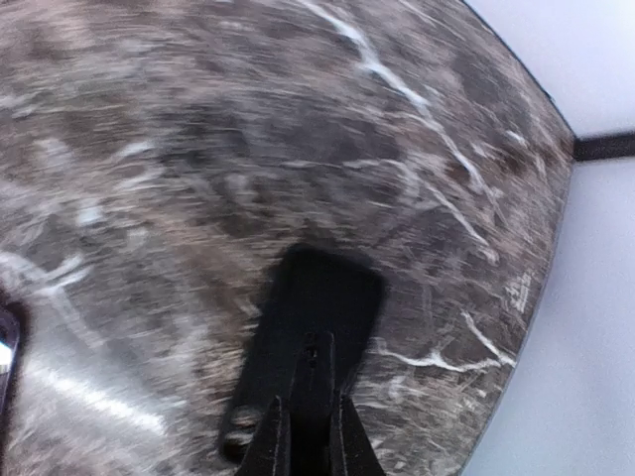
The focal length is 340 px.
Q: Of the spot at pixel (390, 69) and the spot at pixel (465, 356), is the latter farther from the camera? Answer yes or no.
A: Yes.
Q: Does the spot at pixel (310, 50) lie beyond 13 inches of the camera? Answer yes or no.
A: No.
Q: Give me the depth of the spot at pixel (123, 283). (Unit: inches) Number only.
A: 6.7
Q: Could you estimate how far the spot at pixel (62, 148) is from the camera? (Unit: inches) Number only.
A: 6.0
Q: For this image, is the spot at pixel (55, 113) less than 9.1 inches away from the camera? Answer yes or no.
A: Yes.
